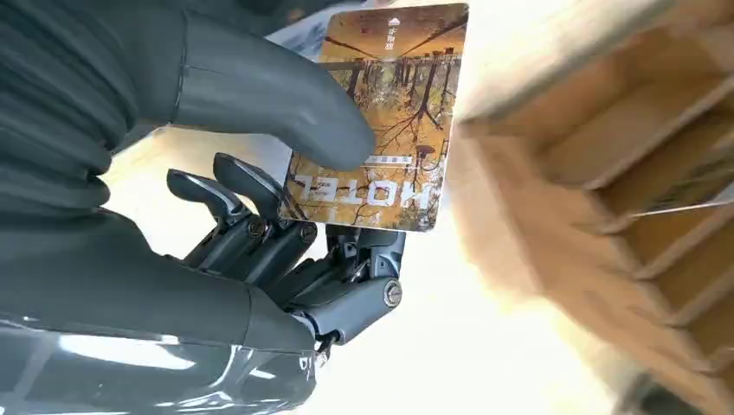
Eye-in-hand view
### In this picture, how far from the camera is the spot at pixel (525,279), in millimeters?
310 mm

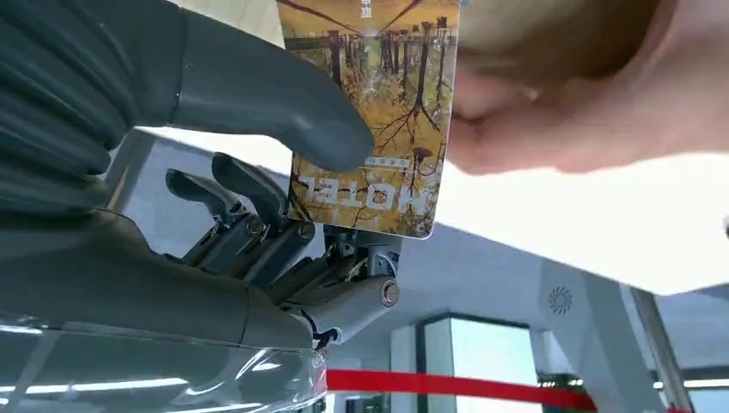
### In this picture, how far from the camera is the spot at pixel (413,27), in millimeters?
113 mm

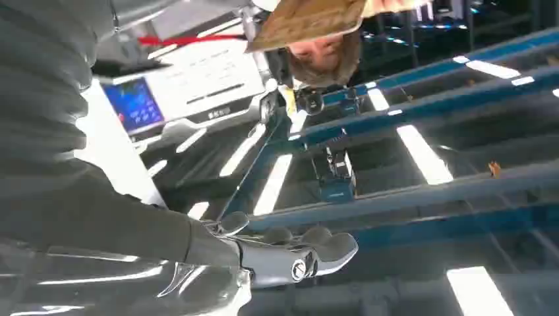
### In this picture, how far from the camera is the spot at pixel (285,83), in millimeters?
2004 mm

